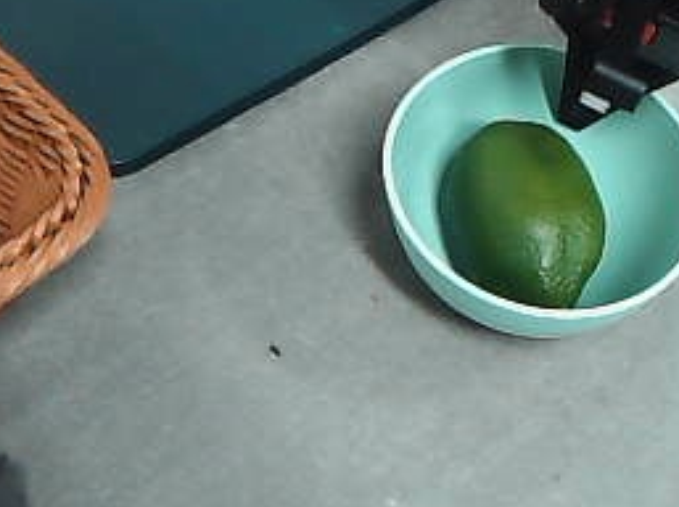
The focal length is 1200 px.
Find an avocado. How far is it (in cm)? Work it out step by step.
Pixel: (521, 212)
Endpoints: (439, 215), (603, 215)
Apparent size = 603 - 439 = 164 px
Actual size ≈ 6.4 cm
Depth = focal length · actual size / apparent size = 1200 · 6.4 / 164 = 46.8 cm
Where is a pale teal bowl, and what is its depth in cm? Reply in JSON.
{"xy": [645, 165], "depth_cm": 47.8}
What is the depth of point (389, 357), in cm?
44.8
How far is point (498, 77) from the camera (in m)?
0.479
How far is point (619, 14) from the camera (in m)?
0.427
